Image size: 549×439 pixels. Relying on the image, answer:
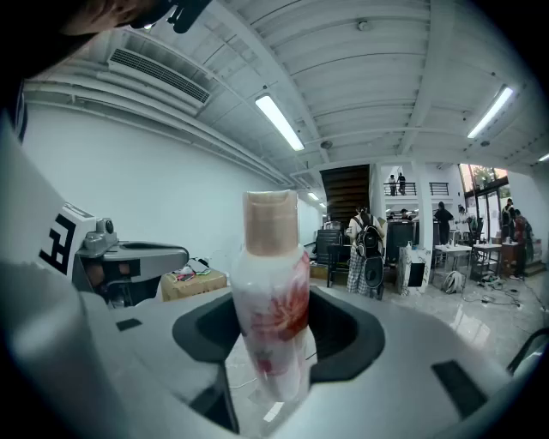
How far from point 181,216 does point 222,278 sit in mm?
1238

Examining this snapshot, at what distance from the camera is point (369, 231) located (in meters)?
1.537

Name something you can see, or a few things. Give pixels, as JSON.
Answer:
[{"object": "bottle", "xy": [274, 296]}]

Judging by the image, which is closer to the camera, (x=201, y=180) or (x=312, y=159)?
(x=201, y=180)

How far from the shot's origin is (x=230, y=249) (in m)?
2.587

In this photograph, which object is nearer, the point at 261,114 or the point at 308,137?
the point at 261,114

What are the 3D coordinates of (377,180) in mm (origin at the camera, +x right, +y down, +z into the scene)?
(2323, -1006, 2424)

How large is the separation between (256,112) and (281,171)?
80.36 inches

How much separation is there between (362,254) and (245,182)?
8.940 feet

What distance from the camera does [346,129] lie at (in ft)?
6.019

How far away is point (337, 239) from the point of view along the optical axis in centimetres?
294.4

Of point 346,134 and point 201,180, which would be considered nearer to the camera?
point 346,134

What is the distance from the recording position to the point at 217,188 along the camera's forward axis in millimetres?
2333

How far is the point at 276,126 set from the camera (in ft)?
4.877

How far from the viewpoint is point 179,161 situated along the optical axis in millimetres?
1701

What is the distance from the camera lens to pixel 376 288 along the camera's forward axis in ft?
5.520

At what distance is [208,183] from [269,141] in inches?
56.32

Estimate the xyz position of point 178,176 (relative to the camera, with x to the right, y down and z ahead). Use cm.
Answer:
(-156.0, -77.6, 171.9)
